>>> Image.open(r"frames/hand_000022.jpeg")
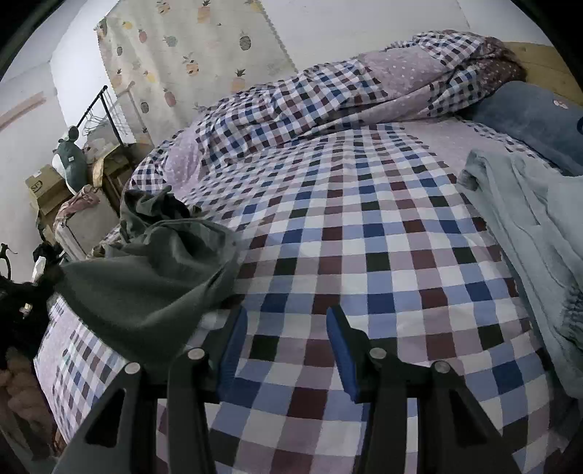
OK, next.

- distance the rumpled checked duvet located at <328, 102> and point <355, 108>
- It comes to 79 mm.
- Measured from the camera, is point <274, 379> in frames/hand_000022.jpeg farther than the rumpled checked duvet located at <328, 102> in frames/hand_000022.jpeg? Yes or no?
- no
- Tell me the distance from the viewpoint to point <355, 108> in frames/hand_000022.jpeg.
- I'd say 528 mm.
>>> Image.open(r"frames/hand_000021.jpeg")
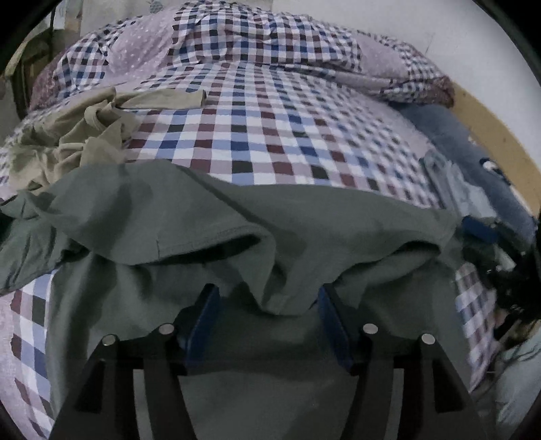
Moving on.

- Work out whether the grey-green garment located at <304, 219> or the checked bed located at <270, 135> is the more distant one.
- Farther: the checked bed
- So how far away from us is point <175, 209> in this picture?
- Estimated at 136 mm.
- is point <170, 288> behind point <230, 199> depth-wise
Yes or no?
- no
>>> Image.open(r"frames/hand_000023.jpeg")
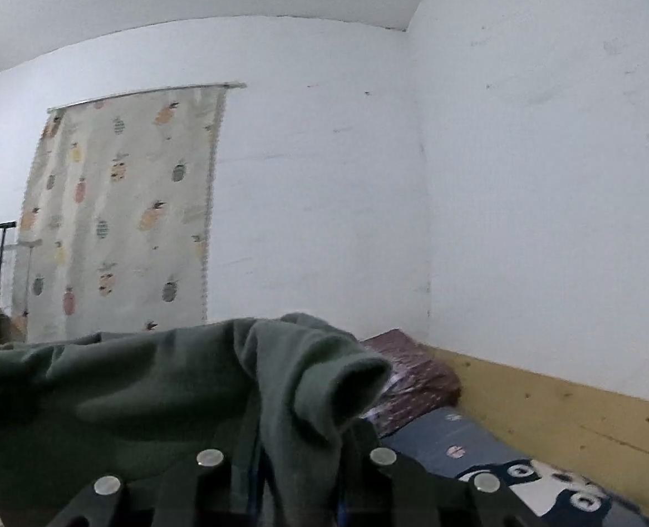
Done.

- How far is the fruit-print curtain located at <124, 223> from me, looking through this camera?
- 1496 mm or so.
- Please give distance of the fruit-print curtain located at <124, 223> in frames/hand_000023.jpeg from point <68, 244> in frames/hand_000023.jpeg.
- Just about 358 mm.
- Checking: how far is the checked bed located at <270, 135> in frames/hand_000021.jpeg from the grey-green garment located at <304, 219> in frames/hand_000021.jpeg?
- It's about 183 mm.
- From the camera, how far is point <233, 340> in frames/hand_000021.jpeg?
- It's about 120 mm away.
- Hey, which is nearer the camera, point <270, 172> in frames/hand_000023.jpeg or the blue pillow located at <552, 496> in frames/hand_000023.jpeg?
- Closer: the blue pillow located at <552, 496> in frames/hand_000023.jpeg
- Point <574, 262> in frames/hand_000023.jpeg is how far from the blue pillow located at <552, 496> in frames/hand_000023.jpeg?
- Approximately 574 mm.
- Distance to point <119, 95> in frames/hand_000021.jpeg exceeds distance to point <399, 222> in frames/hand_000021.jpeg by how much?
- Point <119, 95> in frames/hand_000021.jpeg is farther by 48 mm.
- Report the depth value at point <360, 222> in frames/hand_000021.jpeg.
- It's 187 mm away.
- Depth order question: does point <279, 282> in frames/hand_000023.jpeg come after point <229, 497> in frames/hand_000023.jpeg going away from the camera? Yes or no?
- yes
